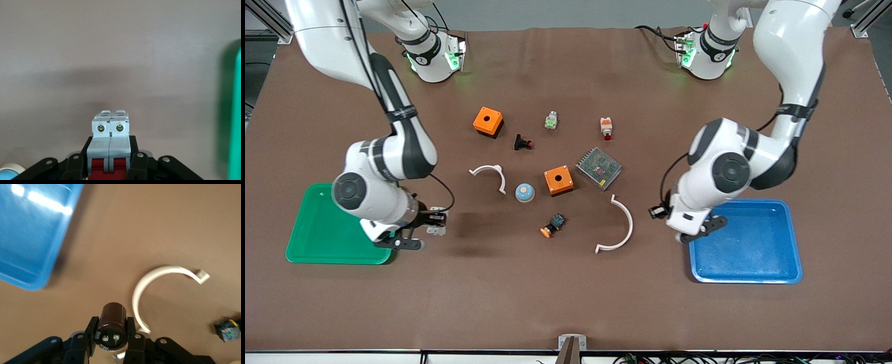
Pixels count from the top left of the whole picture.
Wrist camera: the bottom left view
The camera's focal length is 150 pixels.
Longest visible extent of the capacitor at (112, 326) in centimetres? Number only.
Answer: 5.2
open gripper how much for the capacitor at (112, 326) in centimetres? Number only.
Answer: 2.8
